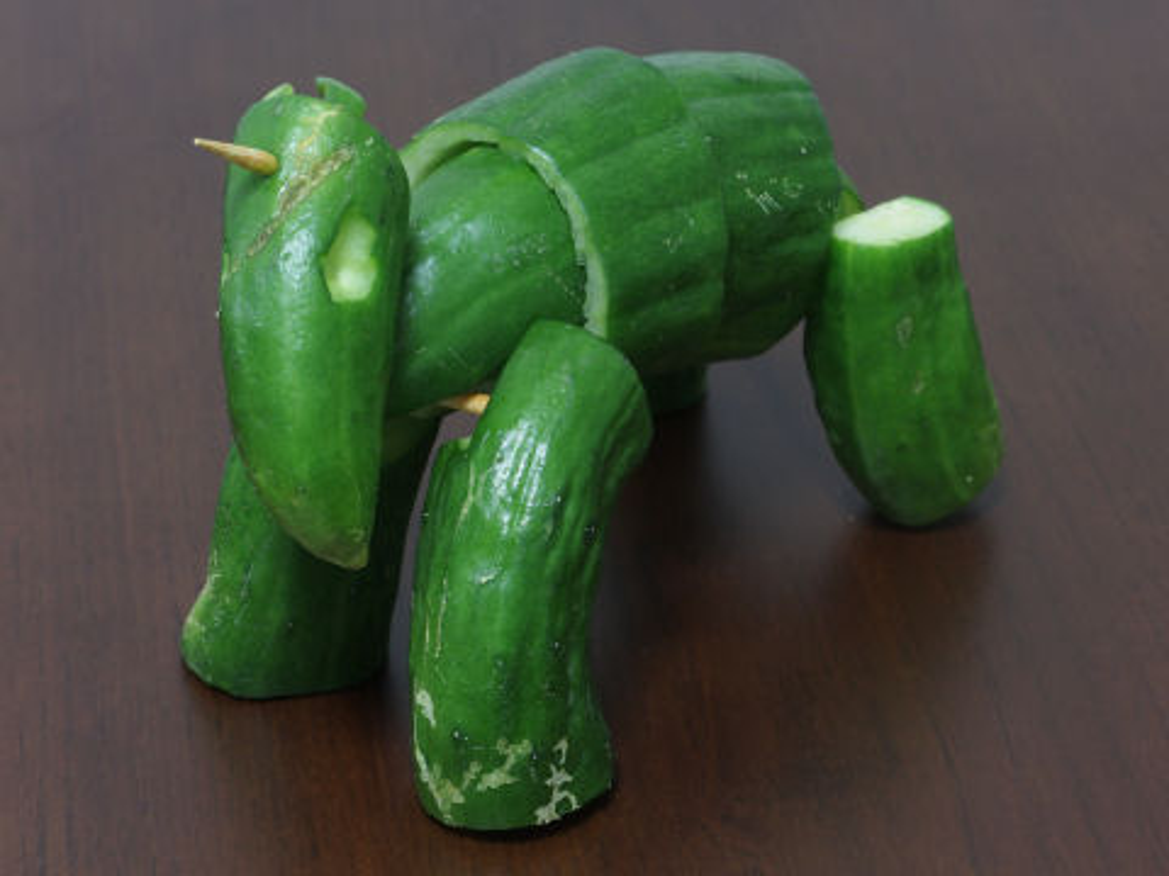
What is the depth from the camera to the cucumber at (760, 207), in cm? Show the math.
Edges: (710, 51), (762, 352)
Real span parallel to the image plane ≈ 5.2 cm
Apparent span = √((762 − 710)² + (352 − 51)²) = 305 px
Focal length ≈ 3780 px
Distance = focal length × real span ÷ apparent span = 3780 × 5.2 ÷ 305 = 64.4 cm
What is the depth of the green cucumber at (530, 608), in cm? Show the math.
Edges: (550, 320), (492, 832)
Real span parallel to the image plane ≈ 8.0 cm
Apparent span = √((550 − 492)² + (832 − 320)²) = 515 px
Distance = focal length × real span ÷ apparent span = 3780 × 8.0 ÷ 515 = 58.7 cm
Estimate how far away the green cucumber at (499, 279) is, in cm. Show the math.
Edges: (484, 145), (456, 397)
Real span parallel to the image plane ≈ 4.0 cm
Apparent span = √((484 − 456)² + (397 − 145)²) = 254 px
Distance = focal length × real span ÷ apparent span = 3780 × 4.0 ÷ 254 = 59.5 cm
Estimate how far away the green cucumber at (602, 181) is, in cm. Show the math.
Edges: (448, 113), (715, 330)
Real span parallel to the image plane ≈ 5.7 cm
Apparent span = √((715 − 448)² + (330 − 113)²) = 344 px
Distance = focal length × real span ÷ apparent span = 3780 × 5.7 ÷ 344 = 62.6 cm
